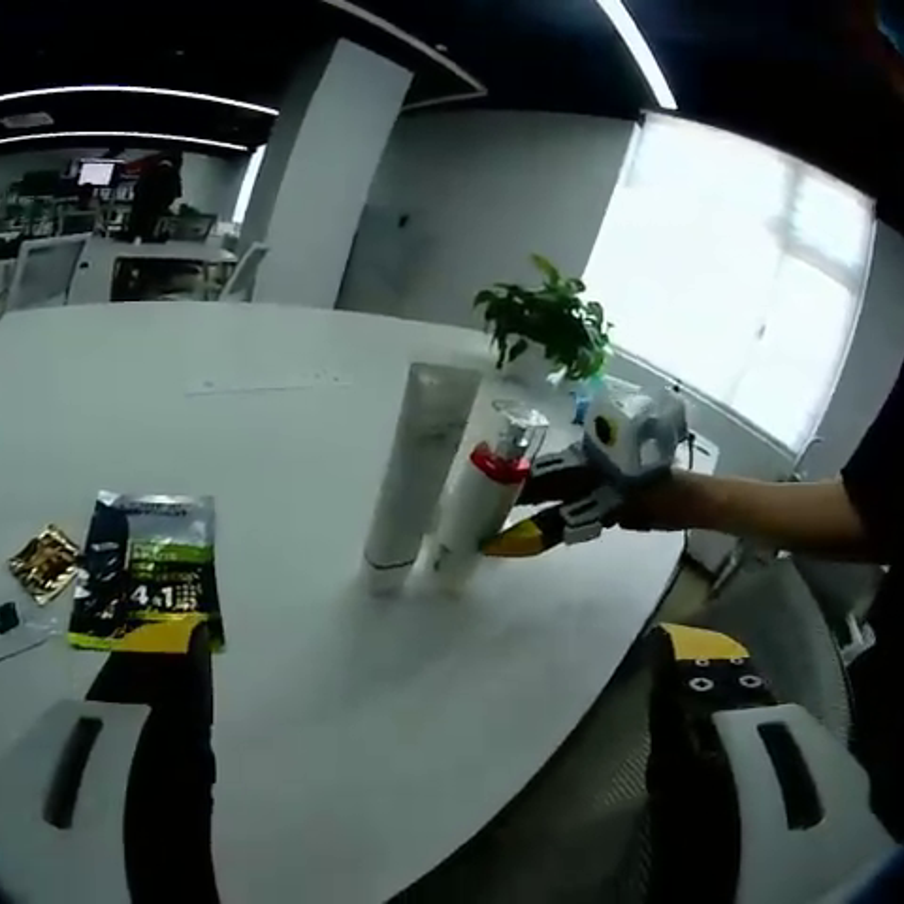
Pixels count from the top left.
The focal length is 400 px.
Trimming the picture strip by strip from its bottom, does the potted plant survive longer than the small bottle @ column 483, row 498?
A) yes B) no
A
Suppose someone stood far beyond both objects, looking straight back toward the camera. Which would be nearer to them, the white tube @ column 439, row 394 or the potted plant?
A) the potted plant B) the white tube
A
